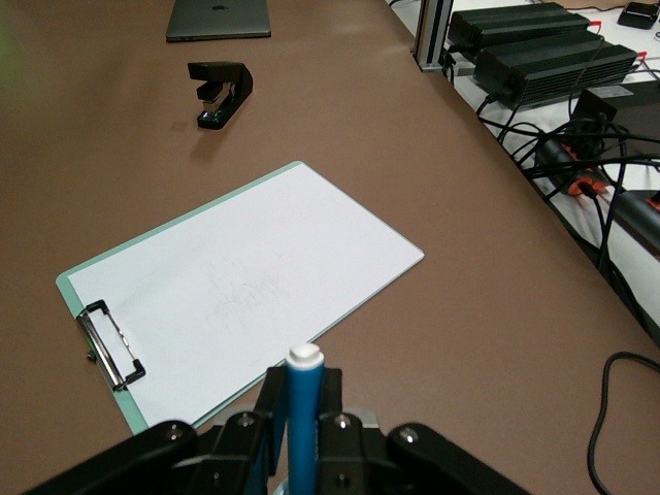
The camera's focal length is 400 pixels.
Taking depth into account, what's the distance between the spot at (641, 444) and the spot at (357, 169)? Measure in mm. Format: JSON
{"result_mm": 395}
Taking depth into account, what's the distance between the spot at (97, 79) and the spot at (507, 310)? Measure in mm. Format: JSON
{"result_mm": 739}
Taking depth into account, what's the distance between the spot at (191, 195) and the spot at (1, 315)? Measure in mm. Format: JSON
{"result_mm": 220}
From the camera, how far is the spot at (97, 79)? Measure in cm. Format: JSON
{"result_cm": 68.4}
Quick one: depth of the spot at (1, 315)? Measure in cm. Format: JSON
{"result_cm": 36.7}
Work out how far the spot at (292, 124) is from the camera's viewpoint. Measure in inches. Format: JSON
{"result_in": 23.5}
